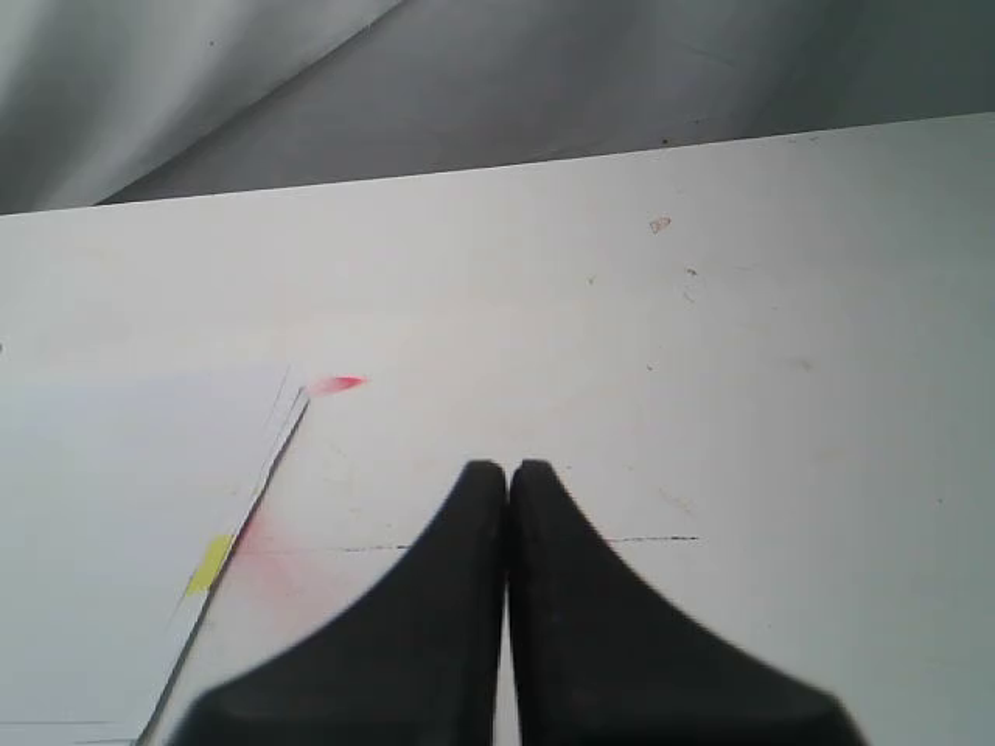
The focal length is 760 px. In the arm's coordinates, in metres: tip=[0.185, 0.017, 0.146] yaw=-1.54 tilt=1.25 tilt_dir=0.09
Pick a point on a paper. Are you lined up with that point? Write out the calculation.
Paper: at (115, 529)
Going straight down, the gripper lands: below the picture
Error right in the picture ≈ -0.206 m
Error up in the picture ≈ 0.157 m
Picture right, in the arm's axes = (cos(yaw), sin(yaw)) = (cos(-1.54), sin(-1.54)) = (0.031, -1.000)
Picture up, in the arm's axes = (-sin(yaw), cos(yaw)) = (1.000, 0.031)
Move = error right × picture right + error up × picture up = -0.206 × (0.031, -1.000) + 0.157 × (1.000, 0.031) = (0.151, 0.211) m
Goal = tip + move = (0.185, 0.017) + (0.151, 0.211) = (0.336, 0.228) m
Distance to move = √(0.151² + 0.211²) = 0.259 m
Lined up (within 0.02 m)? 0.259 ≥ 0.02, so no
